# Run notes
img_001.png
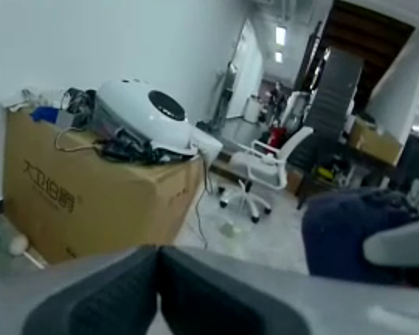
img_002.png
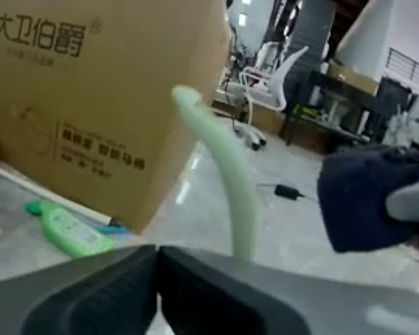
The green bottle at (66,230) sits 17.0 inches from the camera.
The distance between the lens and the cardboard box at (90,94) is 18.1 inches.
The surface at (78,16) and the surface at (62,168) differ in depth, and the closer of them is the surface at (78,16).
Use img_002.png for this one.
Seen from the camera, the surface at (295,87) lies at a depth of 116.7 inches.
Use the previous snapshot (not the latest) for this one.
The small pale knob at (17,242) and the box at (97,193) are 22.6 inches apart.
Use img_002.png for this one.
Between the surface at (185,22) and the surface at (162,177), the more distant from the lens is the surface at (162,177).
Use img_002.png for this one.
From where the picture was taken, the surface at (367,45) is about 128.0 inches away.
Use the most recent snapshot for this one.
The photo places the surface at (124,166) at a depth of 20.3 inches.
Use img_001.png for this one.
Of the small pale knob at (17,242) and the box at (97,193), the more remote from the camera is the small pale knob.
